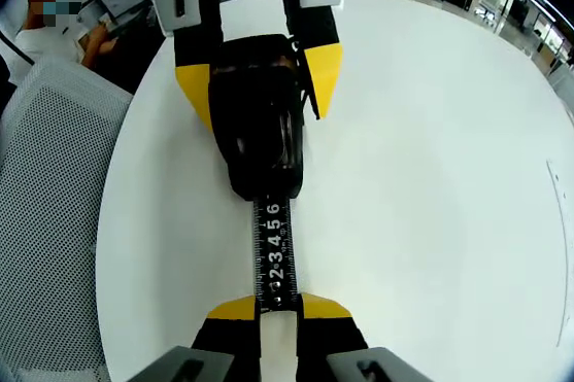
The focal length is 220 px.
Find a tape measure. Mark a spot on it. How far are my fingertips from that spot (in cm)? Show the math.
Where the fingertips would meet: at (287, 294), depth ≈ 12.5 cm
Tape measure: at (276, 294), depth ≈ 11.6 cm
Ahead = object depth - fingertip depth = 11.6 - 12.5 = -0.9 cm
Right of the fingertips ≈ -0.7 cm
Down from the fingertips ≈ -0.4 cm
Total distance = √(ahead² + right² + down²) = √((-0.9)² + (-0.7)² + (-0.4)²) = 1.2 cm
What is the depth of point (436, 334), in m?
0.102
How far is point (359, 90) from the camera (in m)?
0.177
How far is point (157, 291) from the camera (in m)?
0.134
